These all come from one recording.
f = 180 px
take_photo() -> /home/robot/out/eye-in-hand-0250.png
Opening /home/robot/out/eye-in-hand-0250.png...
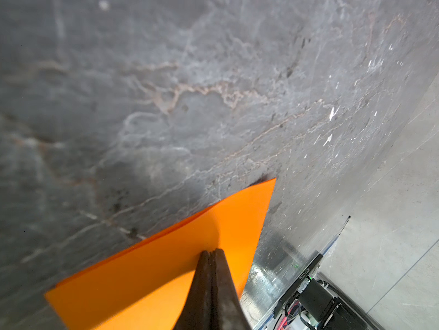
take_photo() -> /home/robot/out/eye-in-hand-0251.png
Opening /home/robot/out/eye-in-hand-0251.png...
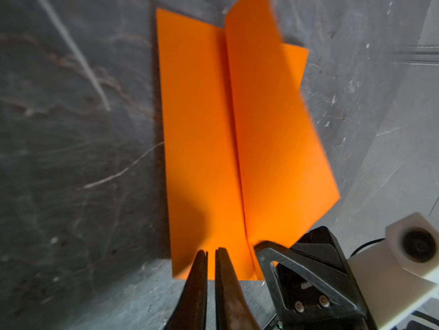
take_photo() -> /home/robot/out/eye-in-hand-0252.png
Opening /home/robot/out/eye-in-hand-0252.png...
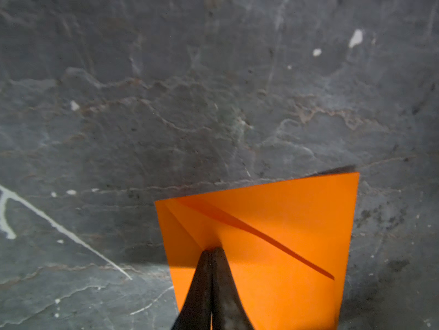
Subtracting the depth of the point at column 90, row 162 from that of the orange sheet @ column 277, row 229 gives 0.9 in.
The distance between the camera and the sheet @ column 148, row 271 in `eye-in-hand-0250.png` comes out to 2.8 in.
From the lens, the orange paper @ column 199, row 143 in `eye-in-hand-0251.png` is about 3.1 in away.
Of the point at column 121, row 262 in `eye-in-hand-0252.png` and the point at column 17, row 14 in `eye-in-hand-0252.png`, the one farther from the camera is the point at column 121, row 262 in `eye-in-hand-0252.png`.
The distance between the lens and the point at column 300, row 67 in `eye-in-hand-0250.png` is 3.0 in.
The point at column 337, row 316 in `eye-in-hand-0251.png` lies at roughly 5.9 in from the camera.
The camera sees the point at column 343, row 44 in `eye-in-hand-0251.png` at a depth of 6.0 in.
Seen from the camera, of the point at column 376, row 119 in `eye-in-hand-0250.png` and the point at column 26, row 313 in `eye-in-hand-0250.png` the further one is the point at column 376, row 119 in `eye-in-hand-0250.png`.
